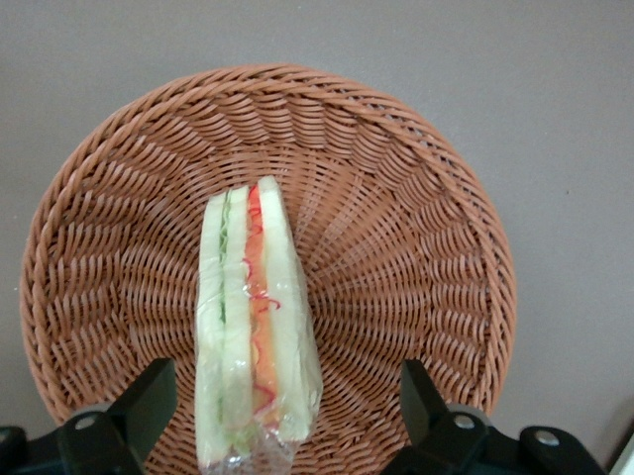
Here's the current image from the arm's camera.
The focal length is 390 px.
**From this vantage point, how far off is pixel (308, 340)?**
19.0 cm.

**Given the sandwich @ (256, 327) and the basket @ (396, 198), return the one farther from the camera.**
The basket.

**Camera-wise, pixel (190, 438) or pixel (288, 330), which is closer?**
Pixel (288, 330).

